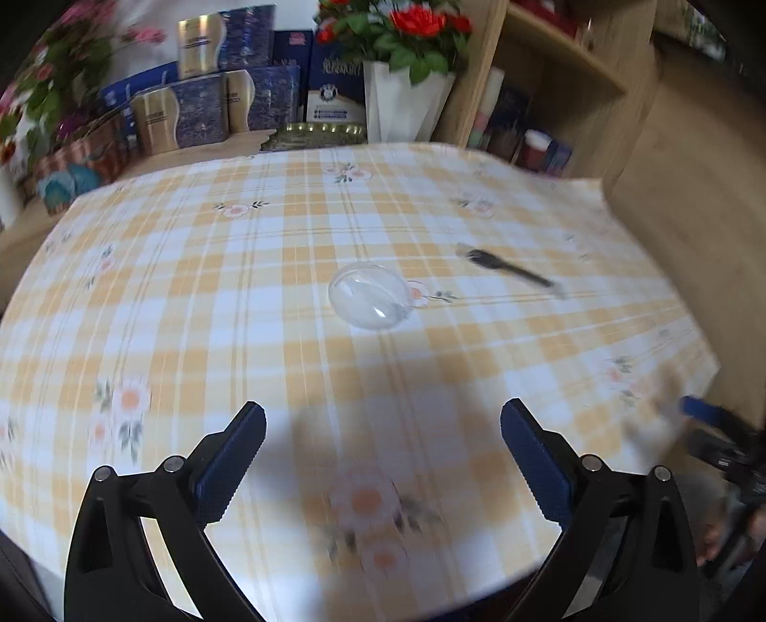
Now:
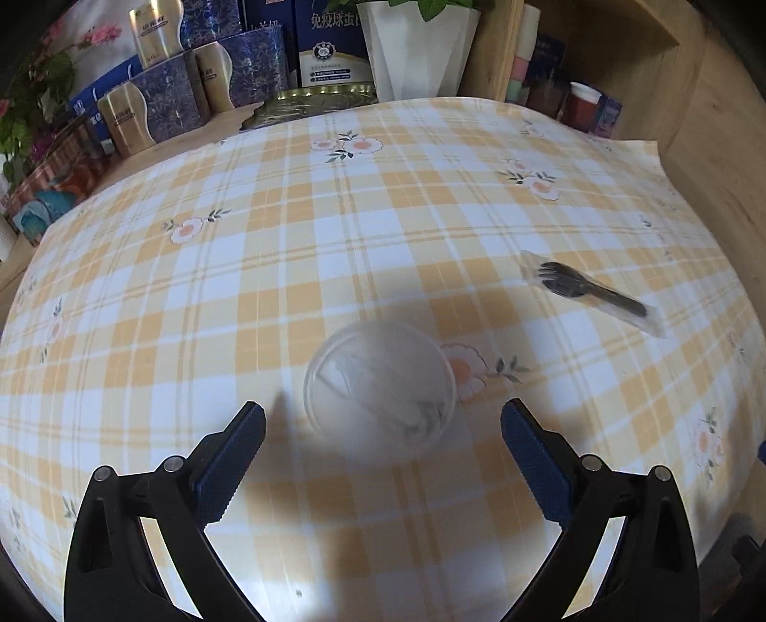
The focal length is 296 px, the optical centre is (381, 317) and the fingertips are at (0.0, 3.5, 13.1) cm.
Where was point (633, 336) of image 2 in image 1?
[538, 295]
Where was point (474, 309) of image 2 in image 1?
[425, 267]
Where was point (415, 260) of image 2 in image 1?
[390, 240]
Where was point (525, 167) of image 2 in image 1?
[471, 196]
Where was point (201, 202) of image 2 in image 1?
[244, 195]
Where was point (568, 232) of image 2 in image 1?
[494, 235]
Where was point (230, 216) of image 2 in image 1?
[270, 206]
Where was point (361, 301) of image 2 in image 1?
[359, 257]
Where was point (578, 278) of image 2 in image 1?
[495, 259]
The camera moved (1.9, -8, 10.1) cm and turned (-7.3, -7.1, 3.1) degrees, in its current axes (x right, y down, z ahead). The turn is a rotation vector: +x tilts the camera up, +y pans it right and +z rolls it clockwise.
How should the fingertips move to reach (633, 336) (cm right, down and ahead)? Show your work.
In image 1: (538, 295)
Lens distortion: too large to triangulate
Depth ~ 15.1 cm
Right of the camera ~ 17.8 cm
Down from the camera ~ 1.3 cm
From the fingertips = (right, down, depth) - fingertips = (17.8, 1.3, 15.1) - (0.0, 3.5, 13.1) = (17.8, -2.2, 2.0) cm
Between the fingers? no
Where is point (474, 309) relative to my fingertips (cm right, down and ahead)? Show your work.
In image 1: (425, 267)
Lens distortion: small
Corrected for the turn = (425, 267) rotated by (7.3, 7.1, -3.1) degrees = (461, 222)
Shift in y = 222 - 309 = -87 px
Pixels from centre = 222 - 317 = -95 px
Depth = (focal length * move down - pixels from centre * move ahead) / shift = (296 * (-8) - (-95) * 10.1) / (-87) = (-2368 - (-959.5)) / (-87) = -1408.5 / (-87) = 16.2 cm
Right of the camera ~ 5.3 cm
Down from the camera ~ -0.5 cm
From the fingertips = (right, down, depth) - fingertips = (5.3, -0.5, 16.2) - (0.0, 3.5, 13.1) = (5.3, -4.0, 3.1) cm
Between the fingers? no
